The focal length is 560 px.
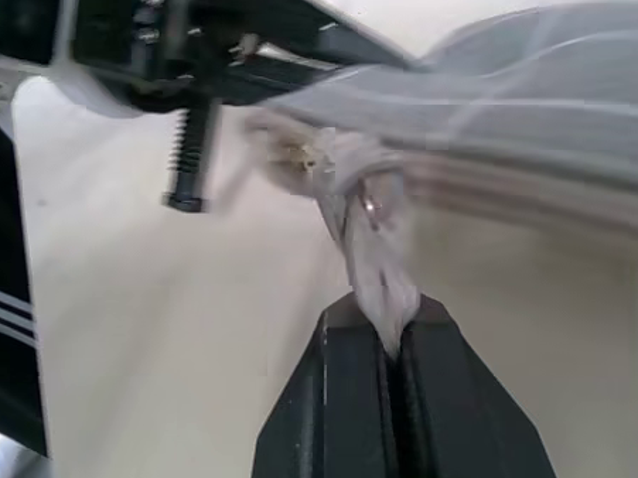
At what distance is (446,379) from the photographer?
6.6 cm

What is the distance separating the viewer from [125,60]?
154mm

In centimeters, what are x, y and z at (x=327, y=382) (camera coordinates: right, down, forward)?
(0.1, 1.7, 6.6)

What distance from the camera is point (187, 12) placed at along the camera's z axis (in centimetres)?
15.5

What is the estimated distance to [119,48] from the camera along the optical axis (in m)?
0.153

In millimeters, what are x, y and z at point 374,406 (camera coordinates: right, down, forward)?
(6, 19, 63)

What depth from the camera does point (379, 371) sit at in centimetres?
6.7

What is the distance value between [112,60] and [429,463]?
137mm

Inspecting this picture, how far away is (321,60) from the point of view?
15.6cm

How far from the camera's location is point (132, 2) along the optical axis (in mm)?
149

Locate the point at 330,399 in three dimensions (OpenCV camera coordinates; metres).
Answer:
(0.001, 0.018, 0.063)

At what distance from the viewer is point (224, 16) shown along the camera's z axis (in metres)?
0.158

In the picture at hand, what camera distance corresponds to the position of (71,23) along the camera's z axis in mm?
151

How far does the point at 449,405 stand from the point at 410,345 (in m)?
0.011
